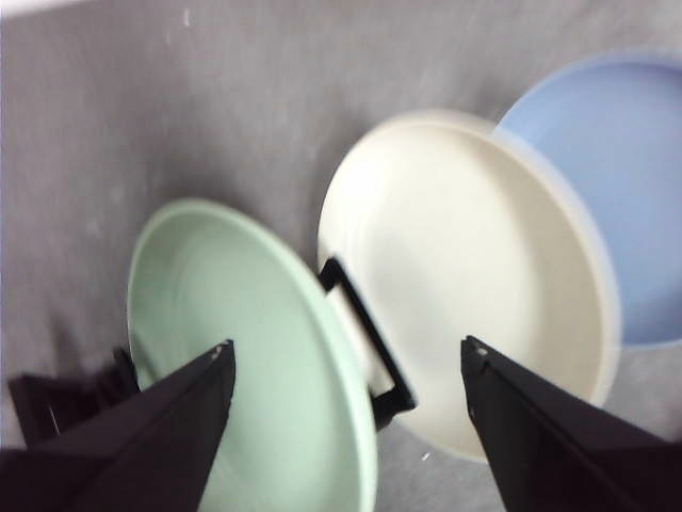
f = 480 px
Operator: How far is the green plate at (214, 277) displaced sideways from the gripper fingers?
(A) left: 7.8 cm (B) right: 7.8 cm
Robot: A
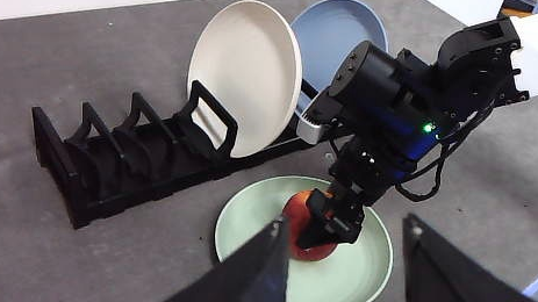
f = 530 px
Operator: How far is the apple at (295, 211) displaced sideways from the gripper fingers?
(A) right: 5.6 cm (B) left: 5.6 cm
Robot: B
